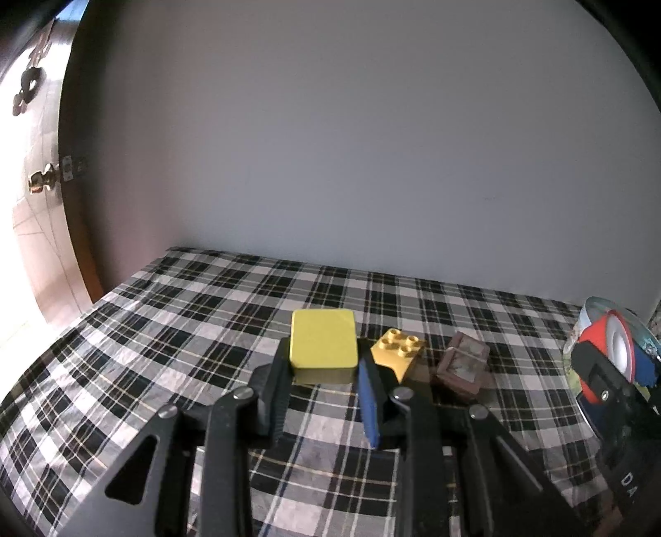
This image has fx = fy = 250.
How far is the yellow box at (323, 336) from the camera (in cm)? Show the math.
Actual size: about 3.4 cm
Opposite edges: (323, 309), (323, 383)
Size in the image = 383 - 309 = 74 px
Depth = focal length * actual size / size in the image = 250 * 3.4 / 74 = 11.5 cm
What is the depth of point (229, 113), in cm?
30.3
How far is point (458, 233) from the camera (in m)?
0.320
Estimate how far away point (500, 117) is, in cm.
22.3
